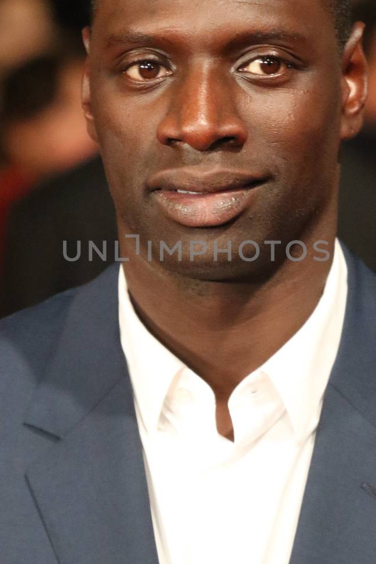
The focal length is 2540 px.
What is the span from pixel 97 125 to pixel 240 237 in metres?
0.31

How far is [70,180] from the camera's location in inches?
239

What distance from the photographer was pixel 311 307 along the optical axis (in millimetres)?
3405

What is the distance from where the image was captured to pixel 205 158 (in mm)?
3031

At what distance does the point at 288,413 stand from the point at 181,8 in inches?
22.9

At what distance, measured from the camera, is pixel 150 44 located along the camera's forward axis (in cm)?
308

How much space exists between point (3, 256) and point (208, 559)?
10.2 ft

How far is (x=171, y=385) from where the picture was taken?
3.37 meters

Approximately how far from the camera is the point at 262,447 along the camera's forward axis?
3.35m

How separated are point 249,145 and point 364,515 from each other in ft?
1.62

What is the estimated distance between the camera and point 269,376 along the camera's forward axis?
10.9 ft

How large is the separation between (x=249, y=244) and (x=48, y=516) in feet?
1.40

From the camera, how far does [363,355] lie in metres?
3.42

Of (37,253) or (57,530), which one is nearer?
(57,530)

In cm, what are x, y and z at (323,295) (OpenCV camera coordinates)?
(18, 2, 343)

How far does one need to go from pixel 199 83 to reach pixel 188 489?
58 centimetres

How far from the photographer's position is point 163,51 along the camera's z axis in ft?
10.1

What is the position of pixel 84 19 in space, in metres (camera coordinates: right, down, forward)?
(-0.39, -0.98, 9.48)

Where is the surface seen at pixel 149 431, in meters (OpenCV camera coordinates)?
(-0.05, 0.20, 3.38)

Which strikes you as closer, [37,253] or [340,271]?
[340,271]
